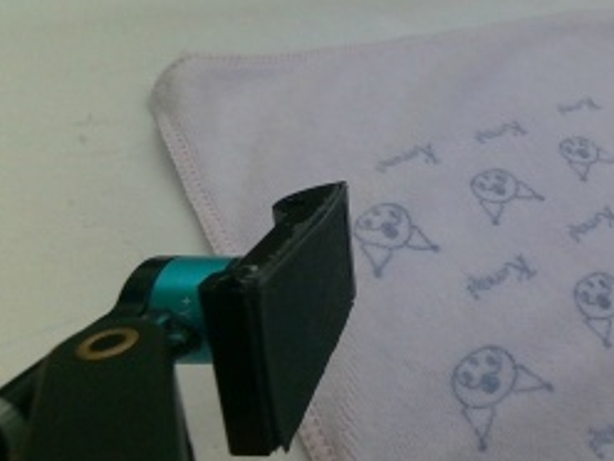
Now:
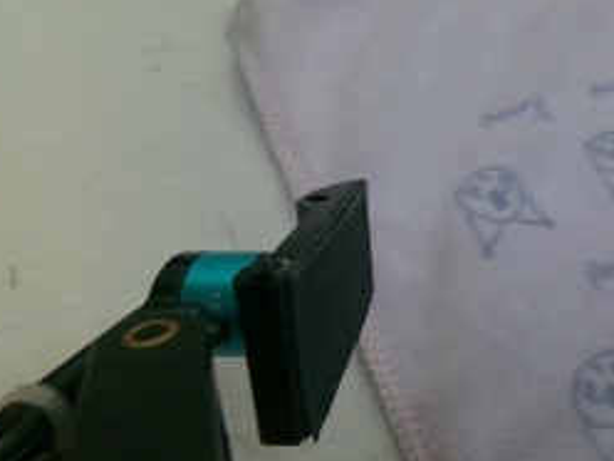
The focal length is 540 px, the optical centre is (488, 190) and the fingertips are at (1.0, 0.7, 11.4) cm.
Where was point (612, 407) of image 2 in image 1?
[486, 392]
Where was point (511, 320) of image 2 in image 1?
[398, 327]
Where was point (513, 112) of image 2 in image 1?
[405, 158]
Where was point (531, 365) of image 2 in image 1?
[415, 362]
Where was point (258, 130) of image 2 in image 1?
[176, 186]
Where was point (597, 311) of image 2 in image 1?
[475, 315]
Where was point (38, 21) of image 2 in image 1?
out of view
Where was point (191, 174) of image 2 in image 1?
[115, 227]
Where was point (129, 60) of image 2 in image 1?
[57, 133]
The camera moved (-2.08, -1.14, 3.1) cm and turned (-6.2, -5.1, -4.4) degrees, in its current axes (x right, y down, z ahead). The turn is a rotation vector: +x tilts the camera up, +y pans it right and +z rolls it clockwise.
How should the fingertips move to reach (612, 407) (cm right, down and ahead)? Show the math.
Same point in image 1: (486, 392)
Lens distortion: small
Corrected for the turn = (486, 392) rotated by (6.2, 5.1, 4.4) degrees = (521, 329)
Shift in x = 521 - 612 = -91 px
Pixels from centre = 521 - 488 = 33 px
Depth = (focal length × move right - pixels from centre × move ahead) / shift = (540 × (-2.08) - 33 × 3.1) / (-91) = (-1123.2 - 102.3) / (-91) = -1225.5 / (-91) = 13.5 cm
Right of the camera = (x - centre x) × depth / focal length = (612 - 488) × 13.5 / 540 = 3.1 cm
Down from the camera = (y - centre y) × depth / focal length = (407 - 190) × 13.5 / 540 = 5.4 cm
Offset = (right, down, depth) - fingertips = (3.1, 5.4, 13.5) - (1.0, 0.7, 11.4) = (2.1, 4.7, 2.1) cm
Between the fingers? no
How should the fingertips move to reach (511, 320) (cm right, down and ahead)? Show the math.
Same point in image 1: (398, 327)
Lens distortion: small
Corrected for the turn = (398, 327) rotated by (6.2, 5.1, 4.4) degrees = (440, 260)
Shift in x = 440 - 511 = -71 px
Pixels from centre = 440 - 488 = -48 px
Depth = (focal length × move right - pixels from centre × move ahead) / shift = (540 × (-2.08) - (-48) × 3.1) / (-71) = (-1123.2 - (-148.8)) / (-71) = -974.4 / (-71) = 13.7 cm
Right of the camera = (x - centre x) × depth / focal length = (511 - 488) × 13.7 / 540 = 0.6 cm
Down from the camera = (y - centre y) × depth / focal length = (320 - 190) × 13.7 / 540 = 3.3 cm
Offset = (right, down, depth) - fingertips = (0.6, 3.3, 13.7) - (1.0, 0.7, 11.4) = (-0.4, 2.6, 2.3) cm
Between the fingers? no
